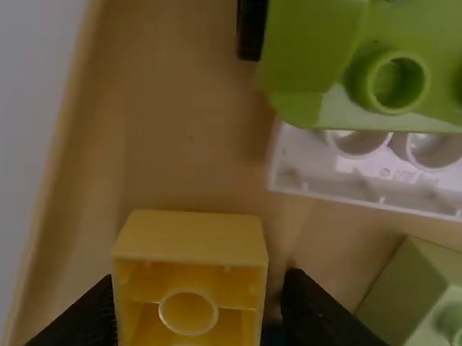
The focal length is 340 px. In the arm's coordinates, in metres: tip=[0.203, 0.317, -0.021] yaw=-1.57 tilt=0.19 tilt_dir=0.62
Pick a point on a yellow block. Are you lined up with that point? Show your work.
Yellow block: pixel (188, 282)
Spot straight below the gripper: (203, 291)
Offset right in the image: about -0.002 m
Offset up in the image: about 0.016 m
Image right, in the arm's axes = (cos(yaw), sin(yaw)) = (cos(-1.57), sin(-1.57)) = (0.001, -1.000)
Image up, in the arm's axes = (-sin(yaw), cos(yaw)) = (1.000, 0.001)
Move = offset right * image right + offset up * image up = -0.002 * (0.001, -1.000) + 0.016 * (1.000, 0.001) = (0.016, 0.002) m
Target = tip + move = (0.203, 0.317) + (0.016, 0.002) = (0.219, 0.319) m
Length of the move = sqrt(0.016^2 + 0.002^2) = 0.016 m
Lined up (within 0.02 m)? 0.016 < 0.02, so yes
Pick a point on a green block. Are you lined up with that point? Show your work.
Green block: pixel (336, 31)
Spot straight below the gripper: (203, 291)
Offset right in the image: about 0.023 m
Offset up in the image: about 0.066 m
Image right, in the arm's axes = (cos(yaw), sin(yaw)) = (cos(-1.57), sin(-1.57)) = (0.001, -1.000)
Image up, in the arm's axes = (-sin(yaw), cos(yaw)) = (1.000, 0.001)
Move = offset right * image right + offset up * image up = 0.023 * (0.001, -1.000) + 0.066 * (1.000, 0.001) = (0.066, -0.023) m
Target = tip + move = (0.203, 0.317) + (0.066, -0.023) = (0.269, 0.294) m
Length of the move = sqrt(0.066^2 + (-0.023)^2) = 0.070 m
Lined up (within 0.02 m)? 0.070 >= 0.02, so no
